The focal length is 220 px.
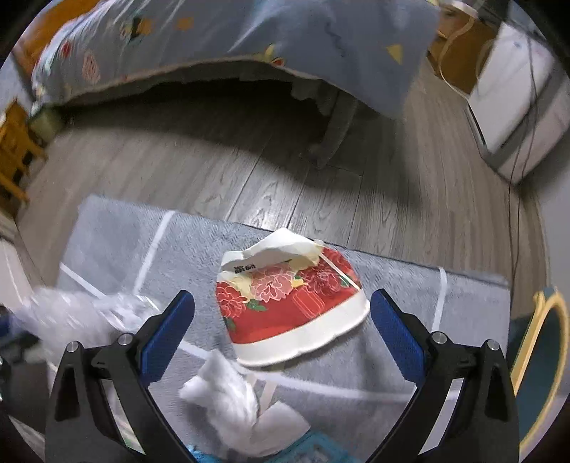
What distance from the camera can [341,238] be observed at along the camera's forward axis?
1.353 feet

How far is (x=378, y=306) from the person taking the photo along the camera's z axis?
0.104m

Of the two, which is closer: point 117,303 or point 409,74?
point 117,303

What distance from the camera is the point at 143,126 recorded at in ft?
1.857

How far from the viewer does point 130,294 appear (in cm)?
15.3

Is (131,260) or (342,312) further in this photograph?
(131,260)

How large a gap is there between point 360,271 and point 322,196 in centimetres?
30.9

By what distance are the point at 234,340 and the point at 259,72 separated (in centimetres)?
47.6

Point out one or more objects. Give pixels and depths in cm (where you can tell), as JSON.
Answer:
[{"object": "crumpled white tissue", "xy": [236, 409], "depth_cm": 11.6}, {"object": "crinkled clear plastic bag", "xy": [71, 313]}, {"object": "blue patterned bedspread", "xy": [250, 31]}]

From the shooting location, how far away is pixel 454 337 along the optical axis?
12.9 cm

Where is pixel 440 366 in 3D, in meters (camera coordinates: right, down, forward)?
(0.053, 0.044, 0.048)

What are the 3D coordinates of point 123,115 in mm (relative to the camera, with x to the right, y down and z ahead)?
(-638, -474, 611)

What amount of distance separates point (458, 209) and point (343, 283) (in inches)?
20.73

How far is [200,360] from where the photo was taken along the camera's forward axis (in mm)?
137

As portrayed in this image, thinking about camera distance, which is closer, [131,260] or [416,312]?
[416,312]

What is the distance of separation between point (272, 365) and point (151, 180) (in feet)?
1.727

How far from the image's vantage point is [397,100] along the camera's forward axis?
29.0 centimetres

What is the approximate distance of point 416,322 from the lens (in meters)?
0.075
